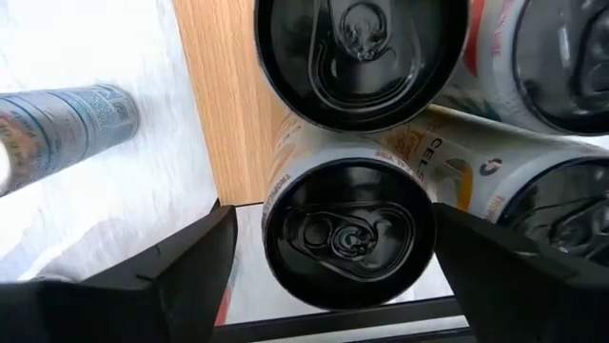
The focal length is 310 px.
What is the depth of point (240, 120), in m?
0.24
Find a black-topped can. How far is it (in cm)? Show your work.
Pixel: (358, 56)
Edge pixels: (262, 66), (454, 66)
Size in the image = 454 − 262 = 192 px
True size ≈ 5.0 cm
Distance from the camera = focal length × true size ÷ size in the image = 310 × 5.0 ÷ 192 = 8.1 cm
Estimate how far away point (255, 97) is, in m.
0.23
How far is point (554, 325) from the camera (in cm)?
6.2
